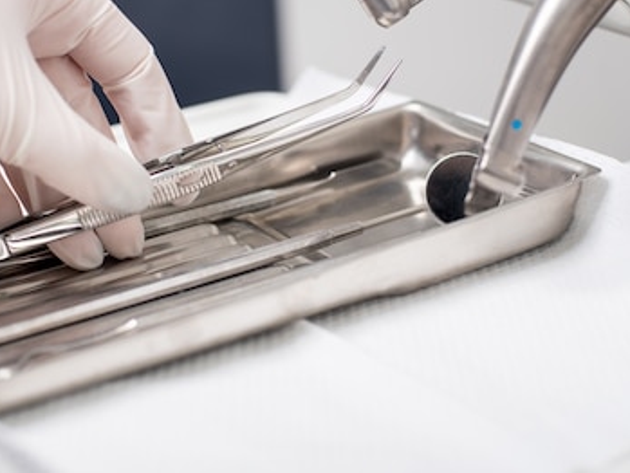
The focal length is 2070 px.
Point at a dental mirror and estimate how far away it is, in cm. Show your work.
Location: (455, 188)
Endpoints: (443, 157), (468, 215)
Apparent size = √((468 - 443)² + (215 - 157)²) = 63 px
True size ≈ 1.7 cm
Distance from the camera = focal length × true size / apparent size = 2070 × 1.7 / 63 = 55.9 cm
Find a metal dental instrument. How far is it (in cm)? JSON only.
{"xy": [163, 194], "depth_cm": 54.0}
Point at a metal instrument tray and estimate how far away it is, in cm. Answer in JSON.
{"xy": [228, 260], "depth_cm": 52.0}
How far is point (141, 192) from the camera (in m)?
0.525
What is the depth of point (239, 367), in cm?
48.8
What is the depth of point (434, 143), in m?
0.587
